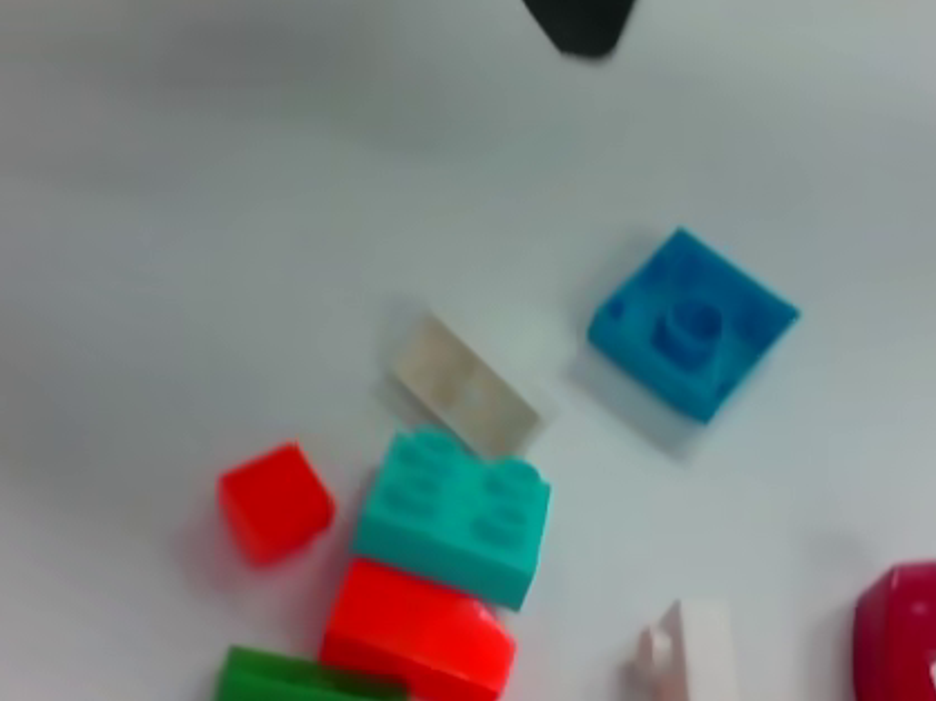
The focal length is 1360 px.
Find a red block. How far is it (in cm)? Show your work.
Pixel: (400, 626)
Opposite edges: (336, 606), (508, 670)
Size in the image = √((508 - 336)² + (670 - 606)²) = 184 px
Physical size ≈ 3.0 cm
Depth = focal length · physical size / size in the image = 1360 · 3.0 / 184 = 22.2 cm
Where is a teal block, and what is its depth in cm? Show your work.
Pixel: (454, 519)
Opposite edges: (377, 484), (538, 544)
Size in the image = √((538 - 377)² + (544 - 484)²) = 172 px
Physical size ≈ 3.0 cm
Depth = focal length · physical size / size in the image = 1360 · 3.0 / 172 = 23.7 cm
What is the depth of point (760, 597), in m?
0.256
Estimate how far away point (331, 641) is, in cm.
22.5
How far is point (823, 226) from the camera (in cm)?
30.8
